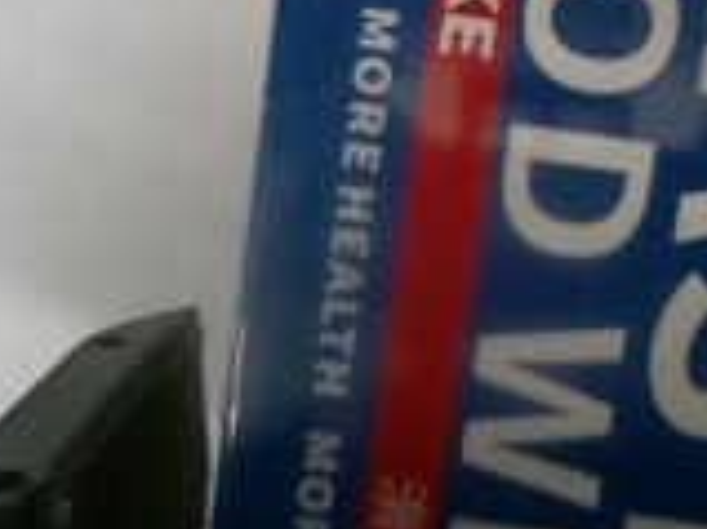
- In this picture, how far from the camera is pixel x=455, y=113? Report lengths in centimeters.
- Close to 6.5cm.
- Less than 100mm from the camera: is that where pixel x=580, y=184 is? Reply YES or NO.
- YES
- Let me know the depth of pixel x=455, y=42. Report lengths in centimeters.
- Depth: 6.5cm.
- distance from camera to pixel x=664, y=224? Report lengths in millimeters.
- Close to 64mm.
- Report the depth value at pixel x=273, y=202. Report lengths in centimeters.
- Close to 6.7cm.
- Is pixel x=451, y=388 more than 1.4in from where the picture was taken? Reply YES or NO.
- YES
